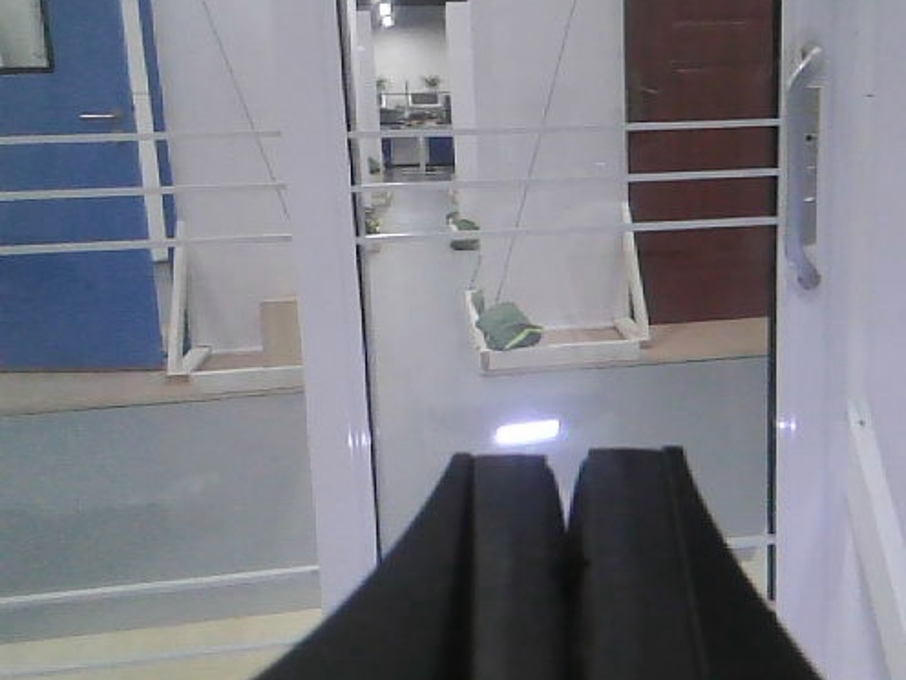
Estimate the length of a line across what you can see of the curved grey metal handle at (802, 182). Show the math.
Actual span ≈ 33.9 cm
Endpoints: (802, 287), (803, 53)
Span in pixels = √((803 − 802)² + (287 − 53)²) = 234 px
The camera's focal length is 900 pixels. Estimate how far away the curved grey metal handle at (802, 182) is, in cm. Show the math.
Depth = focal length × actual span / span in pixels = 900 × 33.9 / 234 = 130.4 cm
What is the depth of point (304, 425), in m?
1.270
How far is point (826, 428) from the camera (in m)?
1.371
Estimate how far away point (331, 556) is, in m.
1.264
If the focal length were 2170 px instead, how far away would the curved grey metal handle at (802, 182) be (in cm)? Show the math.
Depth = focal length × actual span / span in pixels = 2170 × 33.9 / 234 = 314.4 cm
